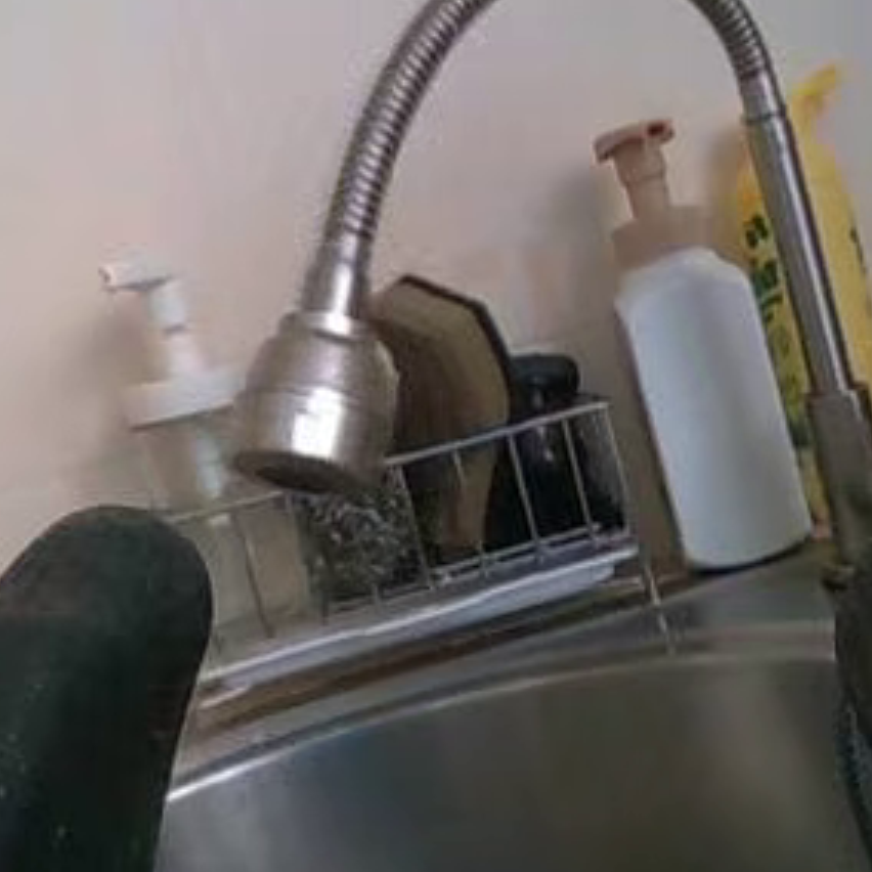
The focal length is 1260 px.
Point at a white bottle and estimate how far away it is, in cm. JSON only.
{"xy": [683, 302], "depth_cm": 51.0}
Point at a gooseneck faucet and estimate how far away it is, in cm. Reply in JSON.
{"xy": [314, 409], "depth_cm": 30.7}
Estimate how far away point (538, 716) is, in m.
0.47
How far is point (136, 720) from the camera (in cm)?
8.4
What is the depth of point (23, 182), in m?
0.55
